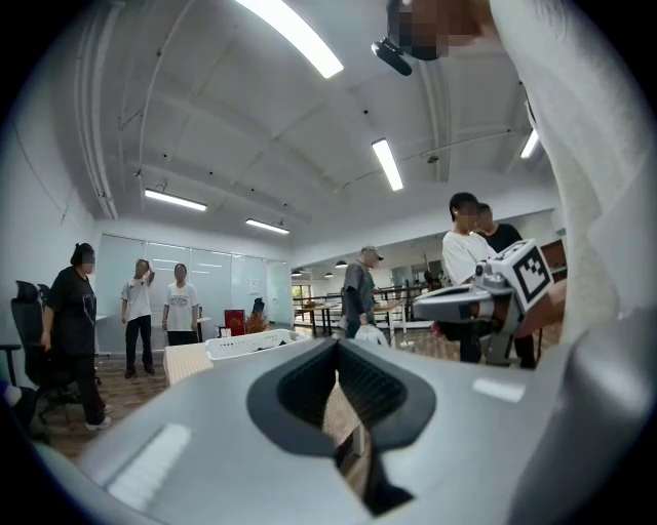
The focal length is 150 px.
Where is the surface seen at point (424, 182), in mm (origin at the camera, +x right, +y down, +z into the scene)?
(2438, -2084, 3442)

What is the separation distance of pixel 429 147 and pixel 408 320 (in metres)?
4.396

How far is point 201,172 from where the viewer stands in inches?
96.87

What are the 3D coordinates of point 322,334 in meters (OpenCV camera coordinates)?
(-0.215, 1.882, 3.729)

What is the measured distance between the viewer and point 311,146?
2.532 metres

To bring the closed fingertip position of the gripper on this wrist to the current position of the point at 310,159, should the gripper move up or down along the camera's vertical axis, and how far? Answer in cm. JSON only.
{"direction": "up", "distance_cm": 217.1}

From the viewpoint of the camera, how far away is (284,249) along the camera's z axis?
556.4cm

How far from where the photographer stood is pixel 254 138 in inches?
79.88

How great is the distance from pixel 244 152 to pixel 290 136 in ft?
3.035

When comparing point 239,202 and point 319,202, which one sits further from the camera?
point 319,202

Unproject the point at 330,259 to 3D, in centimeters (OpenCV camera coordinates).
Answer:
(-4.1, -4.6, 504.2)

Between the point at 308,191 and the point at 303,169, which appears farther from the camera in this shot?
the point at 308,191

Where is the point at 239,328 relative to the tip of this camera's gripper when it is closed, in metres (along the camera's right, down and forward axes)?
(-0.806, 0.536, 1.065)

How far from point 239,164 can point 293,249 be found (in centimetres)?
356.3

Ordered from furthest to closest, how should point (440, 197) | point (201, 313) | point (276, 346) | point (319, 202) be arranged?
point (319, 202) → point (440, 197) → point (201, 313) → point (276, 346)

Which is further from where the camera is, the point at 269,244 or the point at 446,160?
the point at 269,244

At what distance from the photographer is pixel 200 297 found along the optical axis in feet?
9.881

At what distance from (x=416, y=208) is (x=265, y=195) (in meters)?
3.963

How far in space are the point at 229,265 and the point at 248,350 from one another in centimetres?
402.5

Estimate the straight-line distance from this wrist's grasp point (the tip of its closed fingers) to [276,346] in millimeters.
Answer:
721

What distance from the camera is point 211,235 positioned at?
354.1 cm

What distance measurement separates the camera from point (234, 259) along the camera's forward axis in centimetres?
395.3

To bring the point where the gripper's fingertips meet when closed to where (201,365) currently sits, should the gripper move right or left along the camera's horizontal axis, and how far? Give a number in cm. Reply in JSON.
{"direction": "left", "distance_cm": 75.0}

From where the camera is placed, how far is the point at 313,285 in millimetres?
6463

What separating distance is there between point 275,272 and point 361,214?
134.56 inches

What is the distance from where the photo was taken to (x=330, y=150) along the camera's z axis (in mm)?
2673

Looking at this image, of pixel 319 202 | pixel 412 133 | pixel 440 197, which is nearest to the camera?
pixel 412 133
